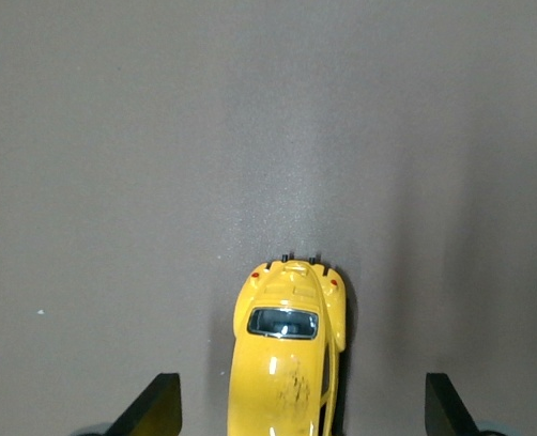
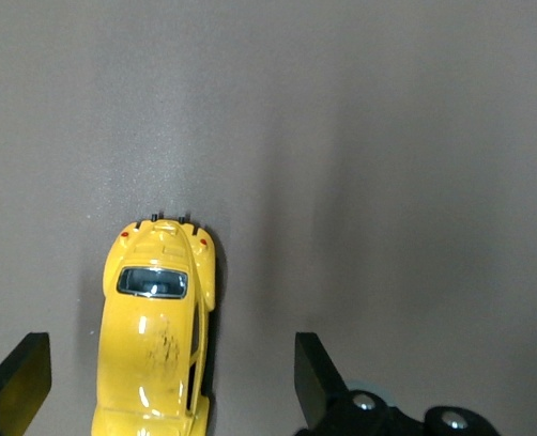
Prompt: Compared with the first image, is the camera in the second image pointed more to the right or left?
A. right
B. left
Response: A.

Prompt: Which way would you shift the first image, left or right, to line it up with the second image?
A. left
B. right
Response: A.

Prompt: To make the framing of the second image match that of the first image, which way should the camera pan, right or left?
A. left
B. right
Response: A.

